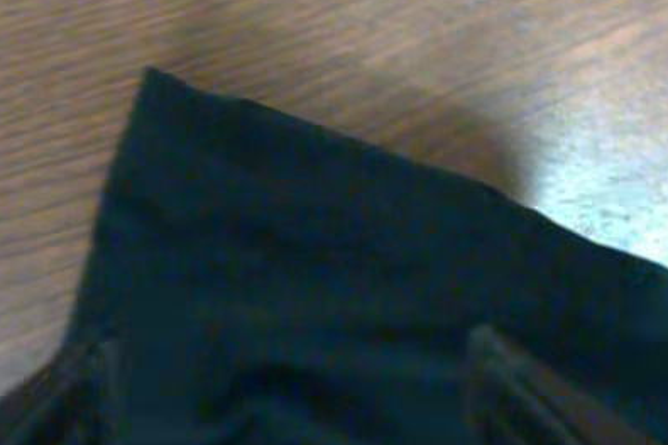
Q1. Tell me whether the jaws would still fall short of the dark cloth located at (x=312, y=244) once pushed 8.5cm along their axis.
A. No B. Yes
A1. A

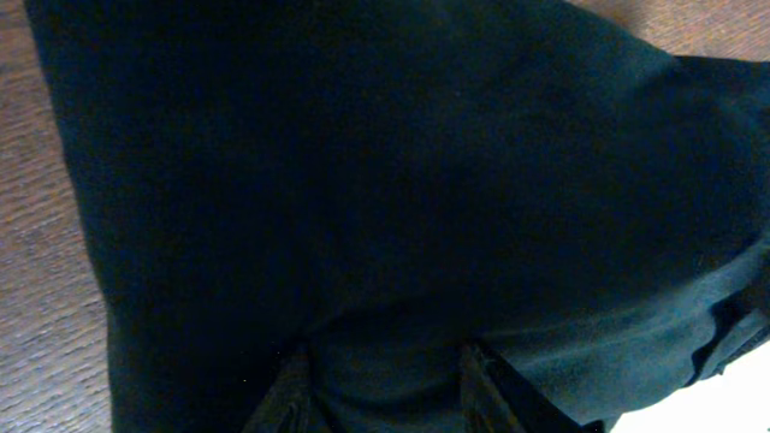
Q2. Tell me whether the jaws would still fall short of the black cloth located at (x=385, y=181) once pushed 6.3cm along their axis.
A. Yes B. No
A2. B

